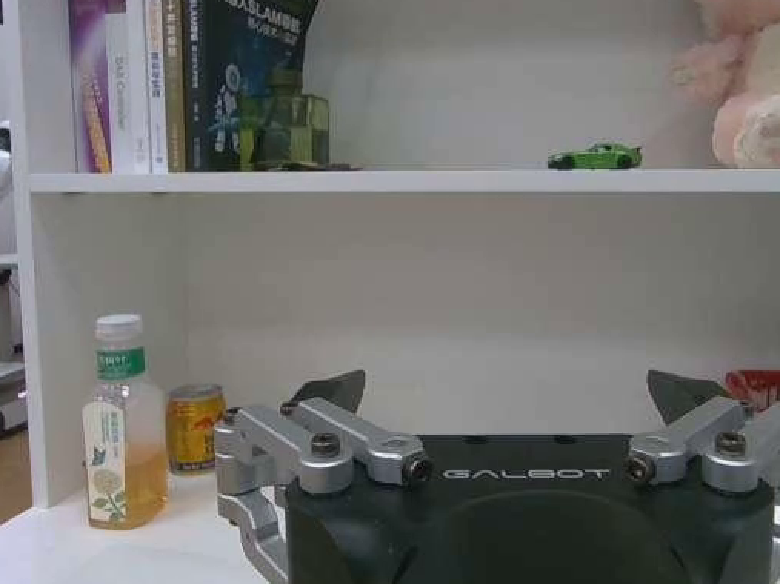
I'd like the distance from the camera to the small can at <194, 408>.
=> 693mm
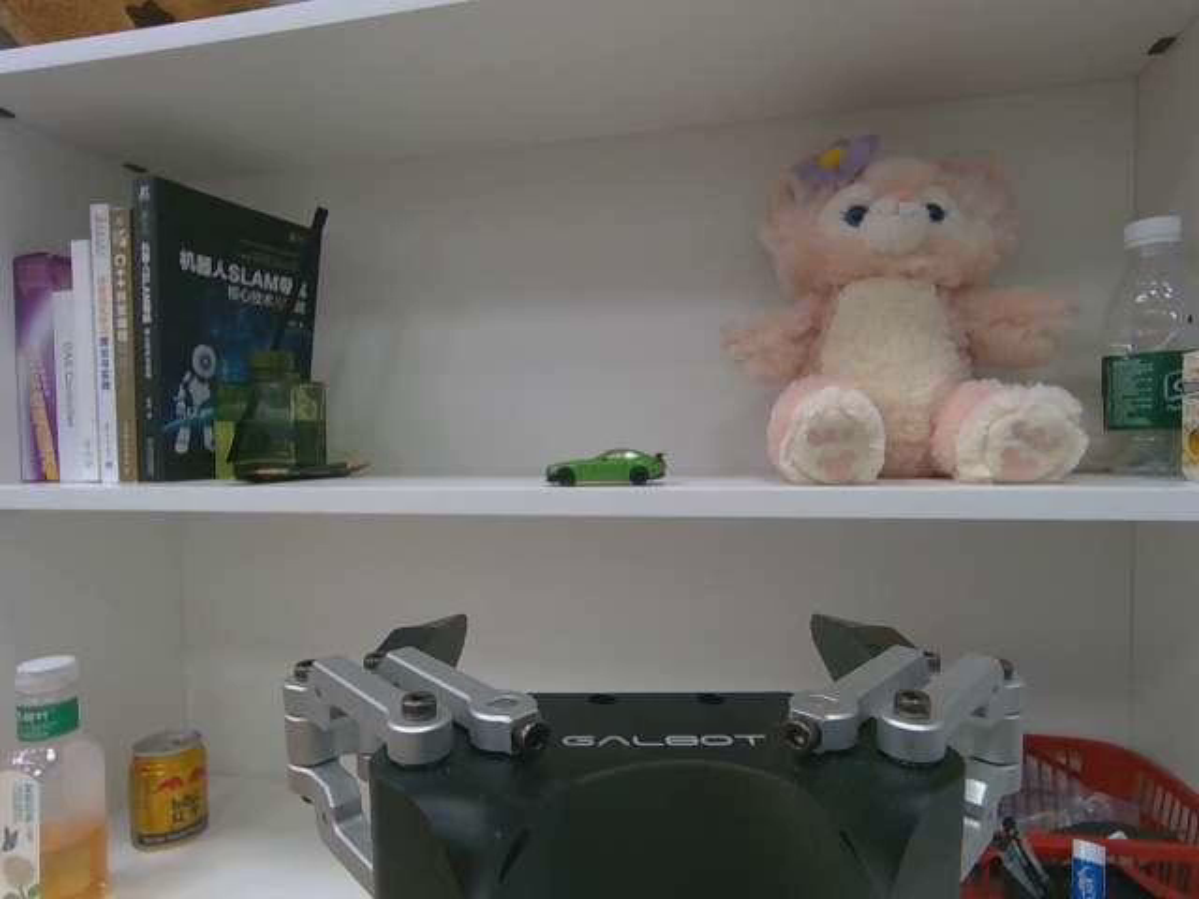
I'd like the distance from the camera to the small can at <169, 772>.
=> 683mm
